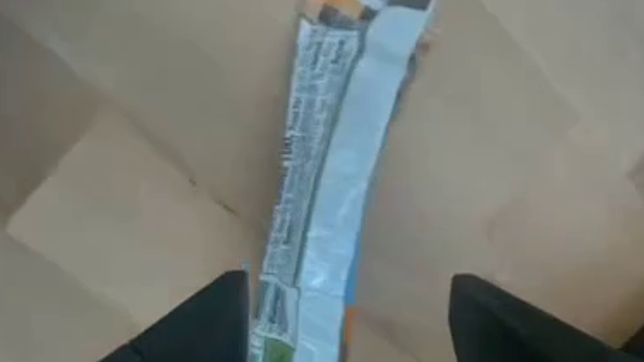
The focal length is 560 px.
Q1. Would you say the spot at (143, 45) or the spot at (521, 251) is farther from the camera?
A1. spot at (521, 251)

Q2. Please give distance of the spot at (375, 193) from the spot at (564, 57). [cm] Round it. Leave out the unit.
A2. 7

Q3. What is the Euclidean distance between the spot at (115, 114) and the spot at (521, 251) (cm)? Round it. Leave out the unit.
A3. 13

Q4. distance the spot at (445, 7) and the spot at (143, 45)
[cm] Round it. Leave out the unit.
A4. 8

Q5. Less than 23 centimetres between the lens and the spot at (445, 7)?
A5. Yes

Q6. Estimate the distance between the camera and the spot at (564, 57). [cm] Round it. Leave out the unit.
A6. 17

